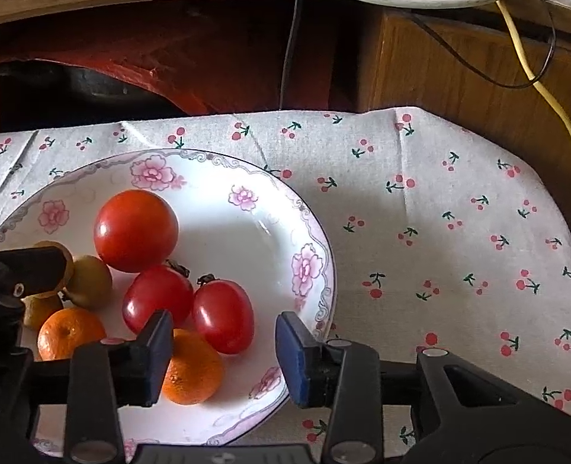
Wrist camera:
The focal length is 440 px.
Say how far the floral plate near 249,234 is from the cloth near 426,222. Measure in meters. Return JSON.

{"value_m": 0.108}

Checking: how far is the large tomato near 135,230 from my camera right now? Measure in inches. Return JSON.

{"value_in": 8.1}

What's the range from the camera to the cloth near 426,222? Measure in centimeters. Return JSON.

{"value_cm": 26.0}

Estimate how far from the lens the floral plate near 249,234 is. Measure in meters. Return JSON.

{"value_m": 0.238}

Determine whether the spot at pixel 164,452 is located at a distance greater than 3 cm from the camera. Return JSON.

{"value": true}

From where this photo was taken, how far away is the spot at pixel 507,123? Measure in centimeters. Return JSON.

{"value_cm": 29.3}

